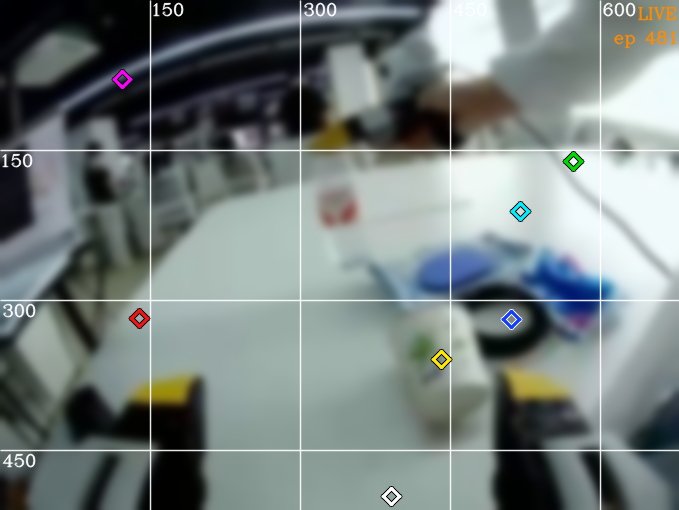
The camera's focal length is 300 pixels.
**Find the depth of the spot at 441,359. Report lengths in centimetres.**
19.4 cm

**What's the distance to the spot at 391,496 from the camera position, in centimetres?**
15.3 cm

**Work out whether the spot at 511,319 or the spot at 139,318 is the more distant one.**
the spot at 139,318

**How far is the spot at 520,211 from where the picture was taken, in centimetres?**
54.5 cm

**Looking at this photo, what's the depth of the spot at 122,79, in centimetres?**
349.2 cm

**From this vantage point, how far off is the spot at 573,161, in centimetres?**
92.0 cm

